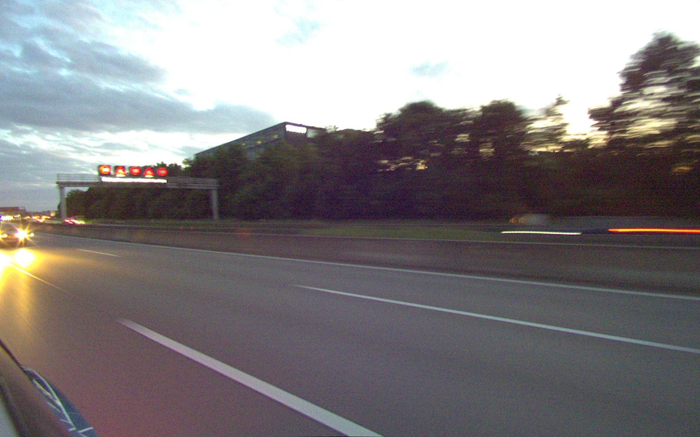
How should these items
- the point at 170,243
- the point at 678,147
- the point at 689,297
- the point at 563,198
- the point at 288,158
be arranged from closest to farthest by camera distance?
the point at 689,297
the point at 170,243
the point at 678,147
the point at 563,198
the point at 288,158

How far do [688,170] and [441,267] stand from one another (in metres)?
32.3

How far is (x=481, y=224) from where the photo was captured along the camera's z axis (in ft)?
98.3

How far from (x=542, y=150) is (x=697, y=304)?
104 feet

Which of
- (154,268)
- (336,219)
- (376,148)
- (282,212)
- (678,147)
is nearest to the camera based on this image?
(154,268)

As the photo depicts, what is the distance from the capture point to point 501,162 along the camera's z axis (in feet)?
117

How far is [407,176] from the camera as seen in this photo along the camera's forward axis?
4137 cm

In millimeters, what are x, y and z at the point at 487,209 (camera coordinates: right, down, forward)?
(13849, -693, 35150)

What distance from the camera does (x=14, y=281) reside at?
9410mm

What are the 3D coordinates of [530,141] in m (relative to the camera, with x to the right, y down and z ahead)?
(18.67, -7.43, 36.54)

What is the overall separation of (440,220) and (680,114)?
2072 cm

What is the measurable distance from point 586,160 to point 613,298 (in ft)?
114

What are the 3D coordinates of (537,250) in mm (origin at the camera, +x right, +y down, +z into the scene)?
(4660, 773, 8808)

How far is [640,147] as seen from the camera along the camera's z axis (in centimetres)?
3120

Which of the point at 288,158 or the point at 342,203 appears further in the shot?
the point at 288,158

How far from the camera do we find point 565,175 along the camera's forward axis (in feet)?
105

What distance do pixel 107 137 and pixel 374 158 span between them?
37.7 meters

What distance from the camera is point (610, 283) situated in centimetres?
772

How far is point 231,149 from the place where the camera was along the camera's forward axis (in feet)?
242

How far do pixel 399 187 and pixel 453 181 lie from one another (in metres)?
7.47

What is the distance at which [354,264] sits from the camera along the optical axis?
1177 centimetres

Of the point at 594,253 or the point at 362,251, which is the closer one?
the point at 594,253

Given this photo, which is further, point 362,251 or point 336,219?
point 336,219
